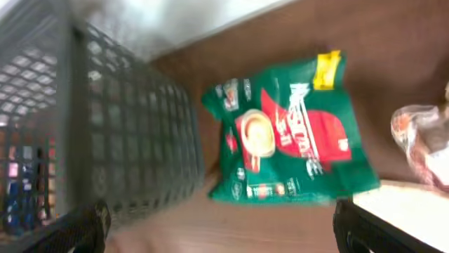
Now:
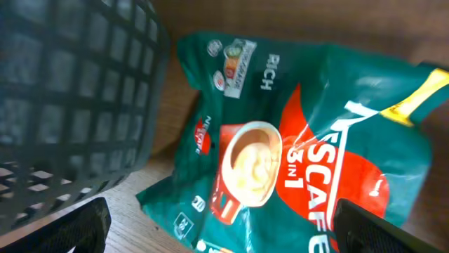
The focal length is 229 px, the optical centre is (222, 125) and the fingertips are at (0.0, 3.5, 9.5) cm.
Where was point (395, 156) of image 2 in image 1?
[334, 104]
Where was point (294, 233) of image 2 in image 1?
[295, 165]
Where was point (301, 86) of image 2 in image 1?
[264, 87]
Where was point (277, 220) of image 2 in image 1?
[283, 161]
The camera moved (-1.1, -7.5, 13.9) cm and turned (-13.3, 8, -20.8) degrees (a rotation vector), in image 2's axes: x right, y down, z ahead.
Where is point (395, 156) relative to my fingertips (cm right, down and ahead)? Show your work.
Same point in image 1: (334, 104)
Lens distortion: small
Corrected for the turn = (334, 104) rotated by (13.3, -8, 20.8) degrees = (309, 88)
Disparity in x = 309 - 395 = -86 px
Pixels from centre = 309 - 222 = 87 px
Depth = (focal length * move right - pixels from centre * move ahead) / disparity = (229 * (-1.1) - 87 * 13.9) / (-86) = (-251.9 - 1209.3) / (-86) = -1461.2 / (-86) = 17.0 cm
Right of the camera ~ 13.0 cm
Down from the camera ~ 2.3 cm
From the fingertips = (right, down, depth) - fingertips = (13.0, 2.3, 17.0) - (0.0, 3.5, 9.5) = (13.0, -1.2, 7.5) cm
Between the fingers? no
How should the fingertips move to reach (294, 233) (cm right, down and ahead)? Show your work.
Same point in image 1: (295, 165)
Lens distortion: small
Corrected for the turn = (295, 165) rotated by (13.3, -8, 20.8) degrees = (252, 129)
Disparity in y = 129 - 233 = -104 px
Pixels from centre = 129 - 125 = 4 px
Depth = (focal length * move down - pixels from centre * move ahead) / disparity = (229 * (-7.5) - 4 * 13.9) / (-104) = (-1717.5 - 55.6) / (-104) = -1773.1 / (-104) = 17.0 cm
Right of the camera = (x - centre x) * depth / focal length = (294 - 222) * 17.0 / 229 = 5.3 cm
Down from the camera = (y - centre y) * depth / focal length = (233 - 125) * 17.0 / 229 = 8.0 cm
From the fingertips = (right, down, depth) - fingertips = (5.3, 8.0, 17.0) - (0.0, 3.5, 9.5) = (5.3, 4.5, 7.5) cm
Between the fingers? no
